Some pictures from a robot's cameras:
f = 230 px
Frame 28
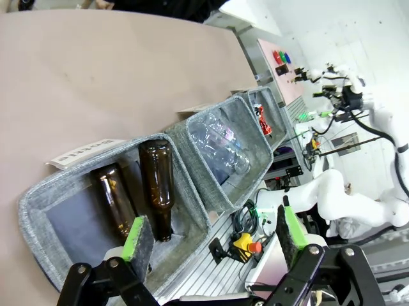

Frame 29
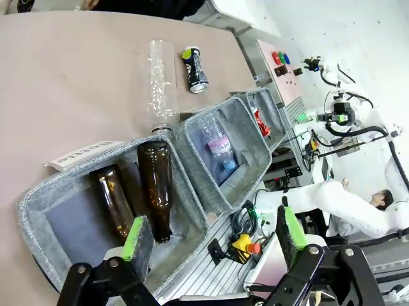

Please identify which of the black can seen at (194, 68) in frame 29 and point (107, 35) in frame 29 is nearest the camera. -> point (107, 35) in frame 29
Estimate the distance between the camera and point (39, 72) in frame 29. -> 314 millimetres
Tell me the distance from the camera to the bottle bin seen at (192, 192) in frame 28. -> 432 millimetres
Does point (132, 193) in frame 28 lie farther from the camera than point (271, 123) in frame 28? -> no
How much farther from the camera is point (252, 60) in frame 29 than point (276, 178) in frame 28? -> 1454 millimetres
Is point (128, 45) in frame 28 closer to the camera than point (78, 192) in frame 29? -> no
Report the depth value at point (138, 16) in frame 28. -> 537 millimetres
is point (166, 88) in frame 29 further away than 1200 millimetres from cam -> no
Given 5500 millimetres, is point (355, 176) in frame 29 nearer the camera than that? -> yes
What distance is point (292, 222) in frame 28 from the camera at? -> 121 millimetres
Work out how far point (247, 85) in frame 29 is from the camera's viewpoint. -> 968 millimetres
